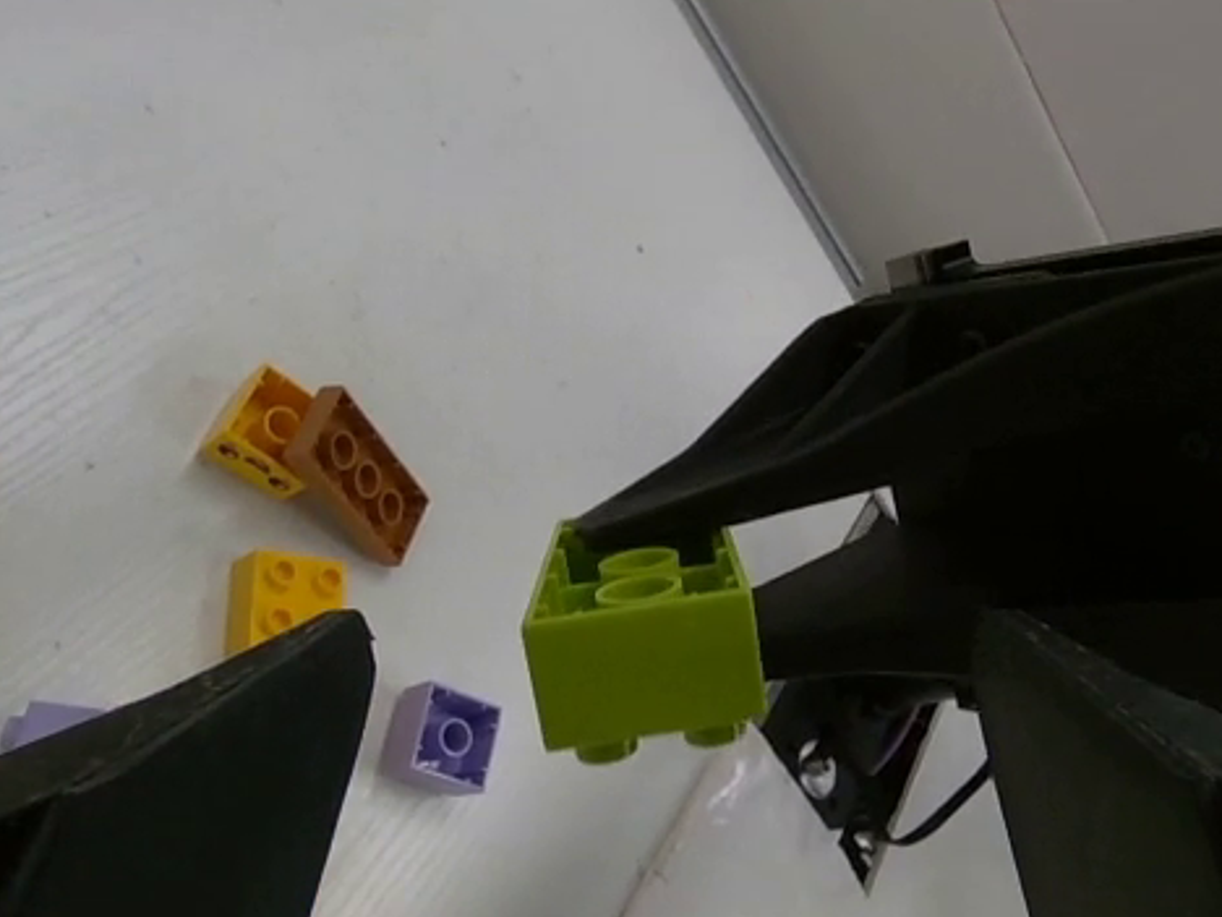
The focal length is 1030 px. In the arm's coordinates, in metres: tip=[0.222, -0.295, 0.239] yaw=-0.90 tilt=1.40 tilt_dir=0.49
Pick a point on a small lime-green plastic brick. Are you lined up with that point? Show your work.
Small lime-green plastic brick: pixel (641, 646)
Going straight down, the gripper lands at: (664, 630)
Gap right in the image: about -0.003 m
Gap up in the image: about -0.003 m
Image right, in the arm's axes = (cos(yaw), sin(yaw)) = (cos(-0.90), sin(-0.90)) = (0.622, -0.783)
Image up, in the arm's axes = (-sin(yaw), cos(yaw)) = (0.783, 0.622)
Move = gap right * image right + gap up * image up = -0.003 * (0.622, -0.783) + (-0.003) * (0.783, 0.622) = (-0.004, 0.000) m
Target = tip + move = (0.222, -0.295) + (-0.004, 0.000) = (0.218, -0.295) m
Distance to move = sqrt((-0.004)^2 + 0.000^2) = 0.004 m
Lined up (within 0.02 m)? 0.004 < 0.02, so yes
